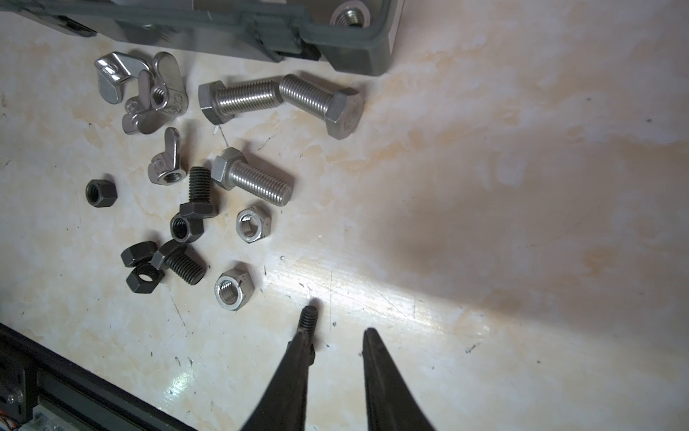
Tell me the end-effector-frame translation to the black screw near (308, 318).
left 2.0cm, down 4.2cm and forward 4.9cm
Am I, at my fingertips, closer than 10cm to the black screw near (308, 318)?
yes
